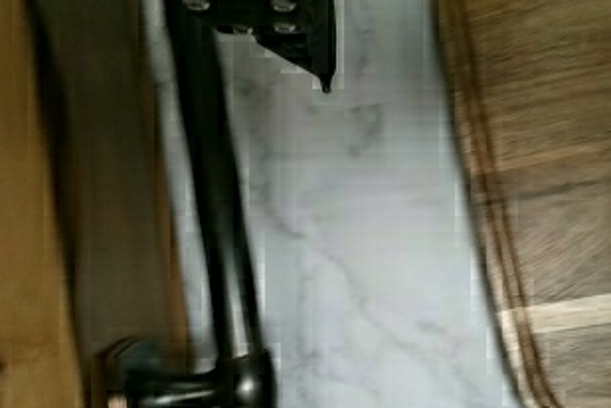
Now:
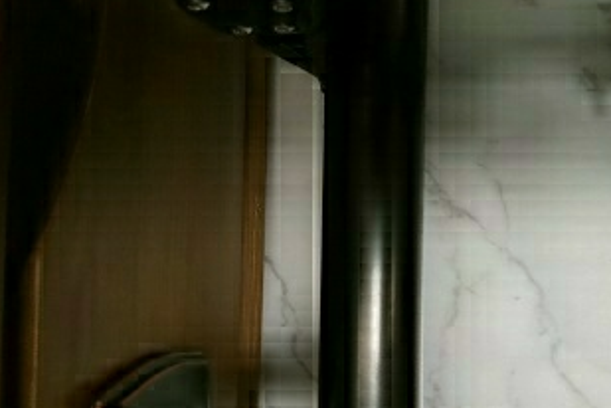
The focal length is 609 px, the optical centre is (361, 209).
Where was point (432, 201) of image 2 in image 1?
[279, 232]
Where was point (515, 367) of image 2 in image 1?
[341, 318]
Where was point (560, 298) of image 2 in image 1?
[359, 274]
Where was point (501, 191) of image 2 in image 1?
[317, 220]
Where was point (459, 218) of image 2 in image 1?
[296, 240]
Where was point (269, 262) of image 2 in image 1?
[189, 286]
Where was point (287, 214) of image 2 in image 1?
[195, 255]
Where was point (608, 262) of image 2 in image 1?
[381, 250]
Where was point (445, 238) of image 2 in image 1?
[290, 252]
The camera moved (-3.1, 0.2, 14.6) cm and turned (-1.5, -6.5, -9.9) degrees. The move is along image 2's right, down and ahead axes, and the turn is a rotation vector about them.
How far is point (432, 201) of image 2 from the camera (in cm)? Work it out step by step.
In image 1: (279, 232)
Lens distortion: small
Corrected for the turn = (279, 232) rotated by (1.5, 6.5, 9.9) degrees = (347, 208)
Disparity in x = 347 − 432 = -85 px
Pixels from centre = 347 − 361 = -14 px
Depth = (focal length × move right − pixels from centre × move ahead) ÷ disparity = (609 × (-3.1) − (-14) × 14.6) ÷ (-85) = (-1887.9 − (-204.4)) ÷ (-85) = -1683.5 ÷ (-85) = 19.8 cm
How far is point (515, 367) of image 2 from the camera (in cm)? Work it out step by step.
In image 1: (341, 318)
Lens distortion: small
Corrected for the turn = (341, 318) rotated by (1.5, 6.5, 9.9) degrees = (393, 303)
Disparity in x = 393 − 515 = -122 px
Pixels from centre = 393 − 361 = 32 px
Depth = (focal length × move right − pixels from centre × move ahead) ÷ disparity = (609 × (-3.1) − 32 × 14.6) ÷ (-122) = (-1887.9 − 467.2) ÷ (-122) = -2355.1 ÷ (-122) = 19.3 cm
